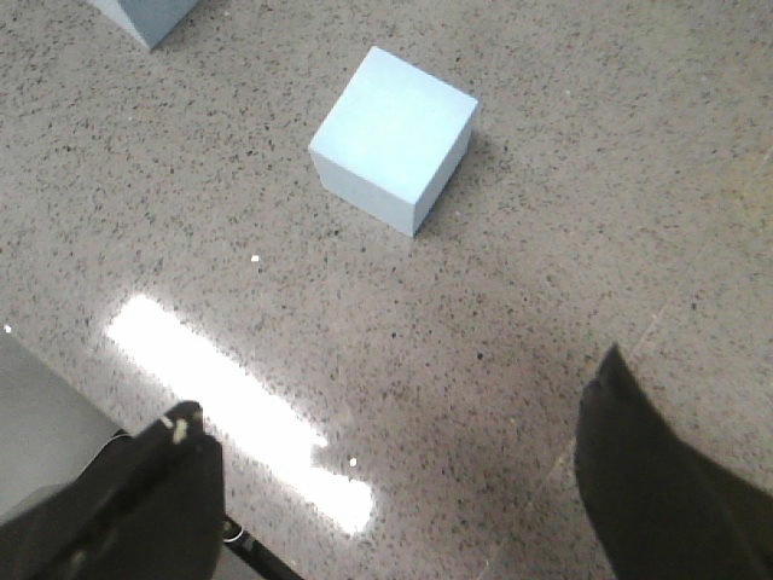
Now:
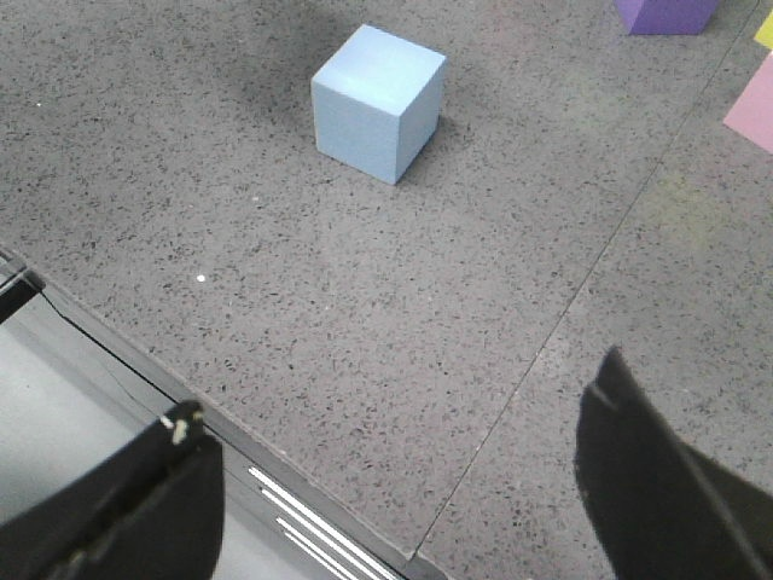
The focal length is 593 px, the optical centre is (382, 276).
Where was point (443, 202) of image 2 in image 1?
[468, 260]
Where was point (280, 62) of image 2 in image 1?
[278, 47]
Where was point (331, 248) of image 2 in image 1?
[340, 324]
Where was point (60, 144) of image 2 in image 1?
[34, 185]
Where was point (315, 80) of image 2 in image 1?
[314, 147]
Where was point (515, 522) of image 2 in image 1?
out of view
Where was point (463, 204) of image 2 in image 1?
[491, 263]
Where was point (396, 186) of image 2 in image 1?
[415, 239]
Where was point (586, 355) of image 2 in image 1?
hidden
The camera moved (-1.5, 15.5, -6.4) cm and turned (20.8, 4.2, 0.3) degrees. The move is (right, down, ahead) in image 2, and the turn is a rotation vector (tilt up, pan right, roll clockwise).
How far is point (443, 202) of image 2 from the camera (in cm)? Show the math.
In image 1: (468, 260)
Lens distortion: small
Corrected for the turn = (468, 260) rotated by (-20.8, -4.2, -0.3) degrees = (428, 482)
Shift in y = 482 − 202 = 280 px
Pixels from centre = 482 − 276 = 206 px
Depth = (focal length × move down − pixels from centre × move ahead) / shift = (593 × 15.5 − 206 × (-6.4)) / 280 = (9191.5 − (-1318.4)) / 280 = 10509.9 / 280 = 37.5 cm
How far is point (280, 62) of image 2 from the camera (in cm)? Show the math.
In image 1: (278, 47)
Lens distortion: small
Corrected for the turn = (278, 47) rotated by (-20.8, -4.2, -0.3) degrees = (240, 272)
Shift in y = 272 − 62 = 210 px
Pixels from centre = 272 − 276 = -4 px
Depth = (focal length × move down − pixels from centre × move ahead) / shift = (593 × 15.5 − (-4) × (-6.4)) / 210 = (9191.5 − 25.6) / 210 = 9165.9 / 210 = 43.6 cm
